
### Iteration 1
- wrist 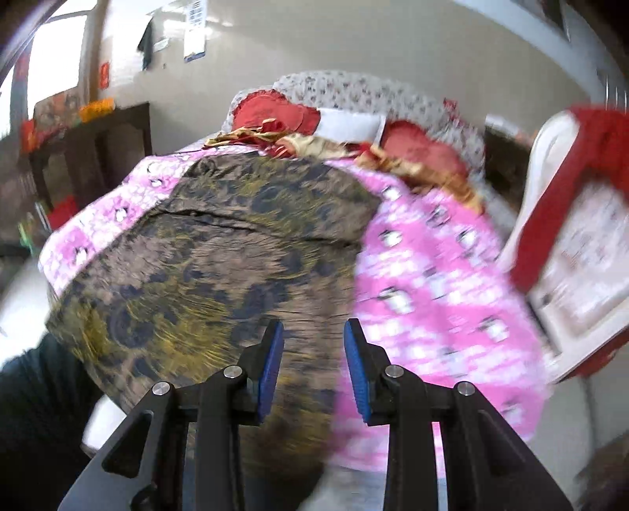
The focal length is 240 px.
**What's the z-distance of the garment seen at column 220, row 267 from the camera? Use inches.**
12.4

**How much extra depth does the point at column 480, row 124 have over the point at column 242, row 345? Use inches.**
30.9

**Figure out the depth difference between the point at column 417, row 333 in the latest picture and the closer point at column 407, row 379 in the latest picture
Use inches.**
7.9


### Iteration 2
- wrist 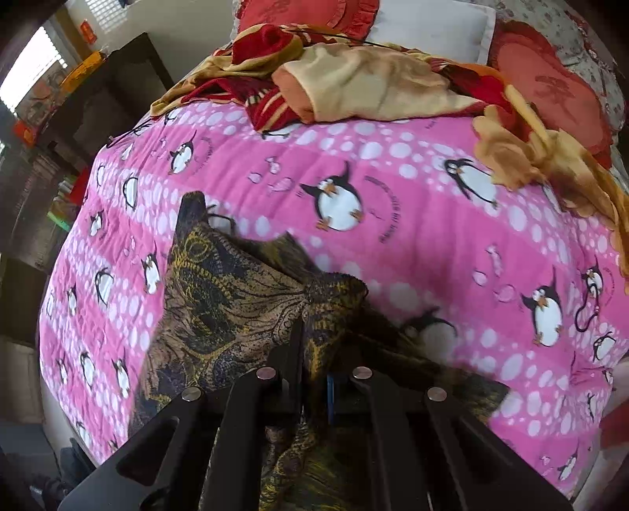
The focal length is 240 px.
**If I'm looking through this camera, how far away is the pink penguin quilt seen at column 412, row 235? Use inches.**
5.7


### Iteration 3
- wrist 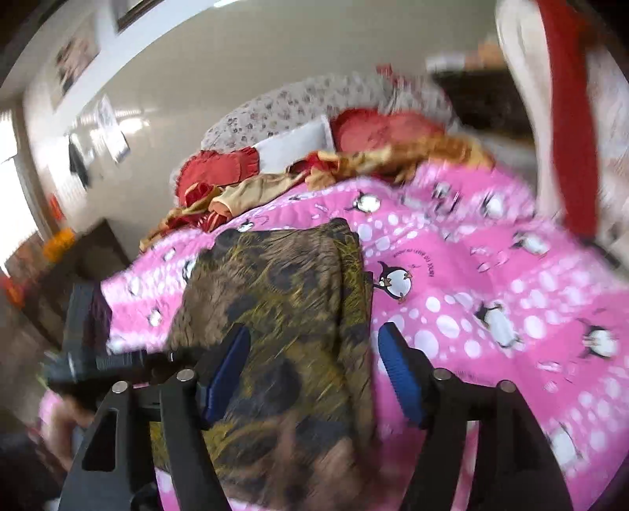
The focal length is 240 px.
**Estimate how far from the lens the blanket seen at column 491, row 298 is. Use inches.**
6.7

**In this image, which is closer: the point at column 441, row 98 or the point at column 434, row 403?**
point at column 434, row 403


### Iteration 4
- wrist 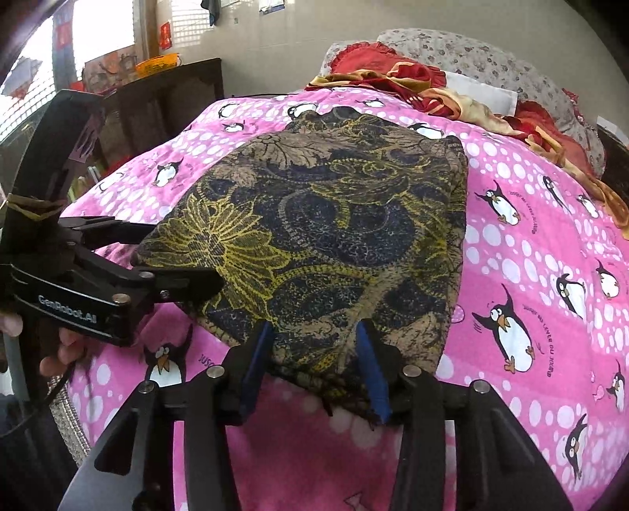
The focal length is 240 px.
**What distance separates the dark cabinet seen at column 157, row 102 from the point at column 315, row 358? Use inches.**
67.7

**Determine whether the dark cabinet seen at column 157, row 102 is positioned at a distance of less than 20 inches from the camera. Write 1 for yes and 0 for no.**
0

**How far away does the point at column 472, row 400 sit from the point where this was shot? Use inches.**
2.3

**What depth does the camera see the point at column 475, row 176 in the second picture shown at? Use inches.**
5.9

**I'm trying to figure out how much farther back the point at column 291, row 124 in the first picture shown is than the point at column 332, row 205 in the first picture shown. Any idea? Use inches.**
17.5

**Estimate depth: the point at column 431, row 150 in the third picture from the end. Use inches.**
6.5

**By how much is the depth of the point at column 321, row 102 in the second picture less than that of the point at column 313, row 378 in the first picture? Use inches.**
1.2

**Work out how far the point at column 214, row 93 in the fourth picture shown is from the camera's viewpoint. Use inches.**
52.4

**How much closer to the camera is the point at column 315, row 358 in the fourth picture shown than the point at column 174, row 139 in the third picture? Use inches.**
38.5

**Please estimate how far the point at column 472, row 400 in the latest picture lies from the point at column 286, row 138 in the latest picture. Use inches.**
9.5

